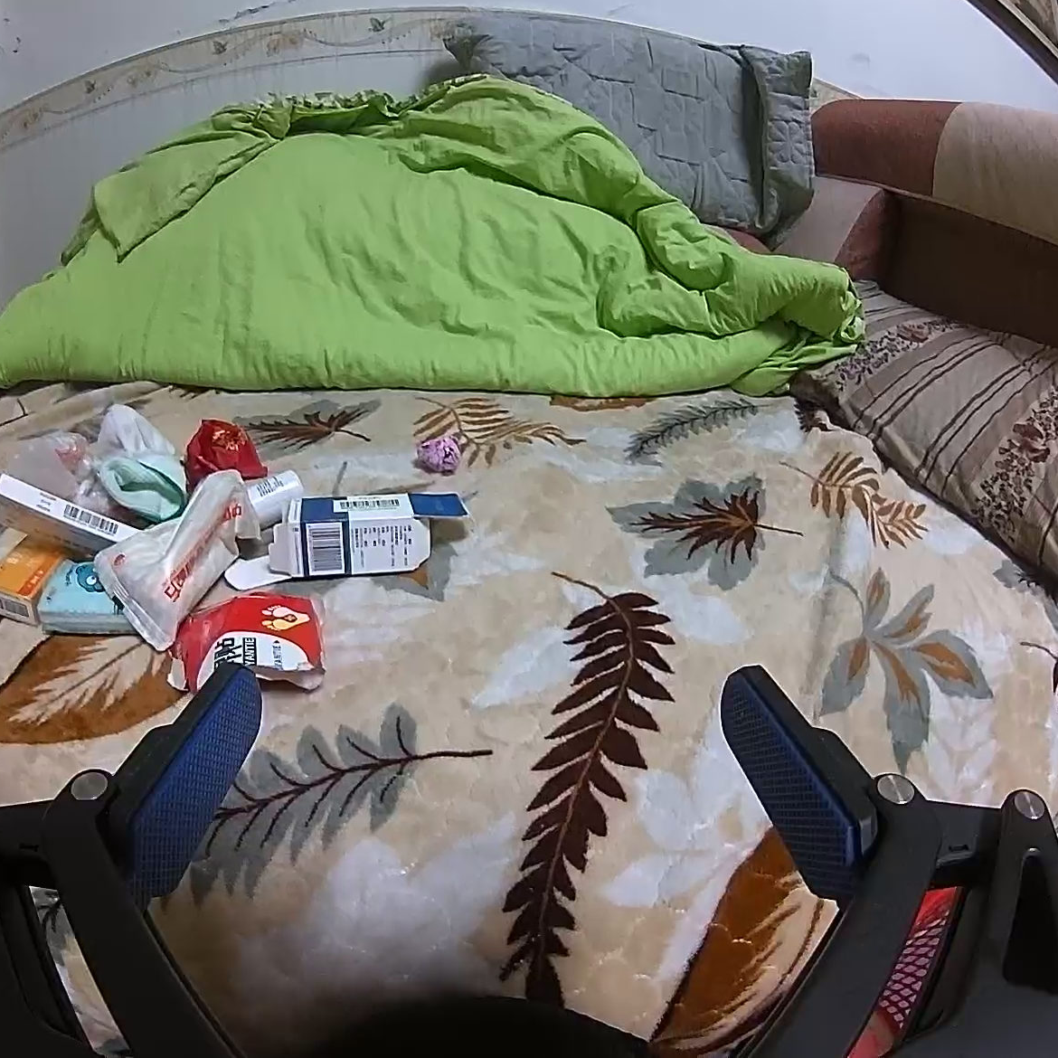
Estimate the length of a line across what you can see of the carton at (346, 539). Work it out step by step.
Real size ≈ 4.8 cm
Edges: (342, 497), (350, 575)
Size in pixels = √((350 - 342)² + (575 - 497)²) = 78 px
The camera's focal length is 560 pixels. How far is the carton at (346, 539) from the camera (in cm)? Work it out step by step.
Depth = focal length · real size / size in pixels = 560 · 4.8 / 78 = 34.5 cm
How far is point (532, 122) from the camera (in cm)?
66.0
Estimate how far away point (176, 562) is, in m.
0.27
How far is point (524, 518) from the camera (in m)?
0.38
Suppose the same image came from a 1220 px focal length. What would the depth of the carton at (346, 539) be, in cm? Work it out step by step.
Depth = focal length · real size / size in pixels = 1220 · 4.8 / 78 = 75.1 cm
